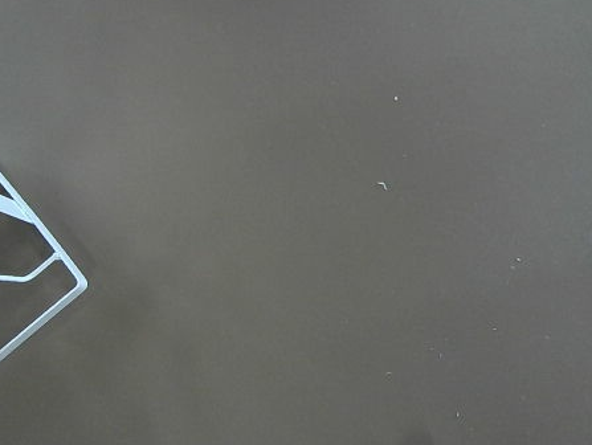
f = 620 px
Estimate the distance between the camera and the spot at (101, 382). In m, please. 0.406
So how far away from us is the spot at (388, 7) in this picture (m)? 0.444
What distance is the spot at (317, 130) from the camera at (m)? 0.430
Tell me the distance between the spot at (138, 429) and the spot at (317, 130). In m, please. 0.230
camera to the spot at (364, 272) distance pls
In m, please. 0.412
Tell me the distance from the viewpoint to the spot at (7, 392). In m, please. 0.407
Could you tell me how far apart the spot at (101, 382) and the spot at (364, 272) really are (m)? 0.186
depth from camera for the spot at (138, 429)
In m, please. 0.400
